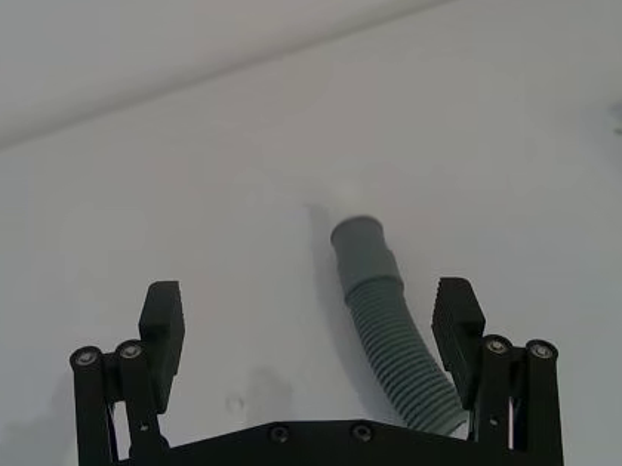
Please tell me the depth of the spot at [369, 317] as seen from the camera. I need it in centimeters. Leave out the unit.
25.2
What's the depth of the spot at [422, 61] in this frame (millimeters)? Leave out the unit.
389
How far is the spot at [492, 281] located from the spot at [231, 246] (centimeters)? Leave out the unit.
13.2
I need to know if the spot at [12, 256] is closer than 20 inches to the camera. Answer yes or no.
yes
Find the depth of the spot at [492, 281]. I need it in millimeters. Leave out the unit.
282
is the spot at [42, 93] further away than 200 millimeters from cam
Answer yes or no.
yes
